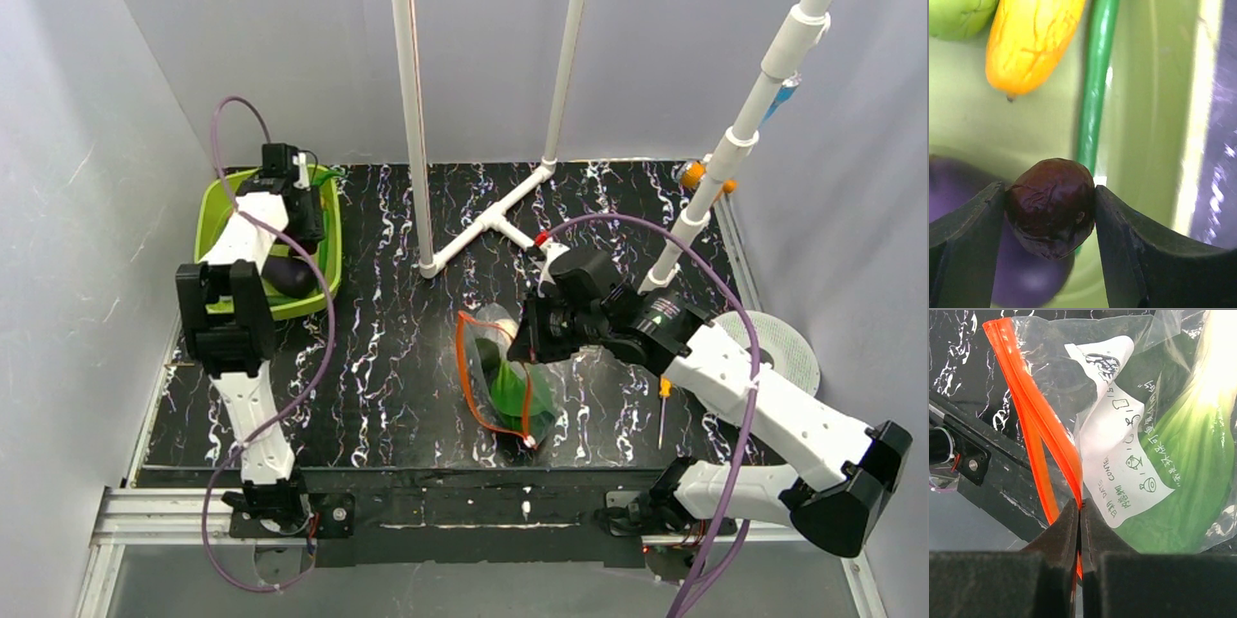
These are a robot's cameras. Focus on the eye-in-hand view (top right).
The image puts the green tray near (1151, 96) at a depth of 6.6 inches.
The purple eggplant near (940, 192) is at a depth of 6.3 inches.
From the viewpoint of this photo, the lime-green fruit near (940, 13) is 5.2 inches away.
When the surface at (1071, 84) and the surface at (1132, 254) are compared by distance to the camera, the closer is the surface at (1132, 254).
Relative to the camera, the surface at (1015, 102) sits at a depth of 7.9 inches.
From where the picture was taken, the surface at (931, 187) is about 6.3 inches away.
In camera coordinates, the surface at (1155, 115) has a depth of 6.5 inches.
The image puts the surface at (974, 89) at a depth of 7.7 inches.
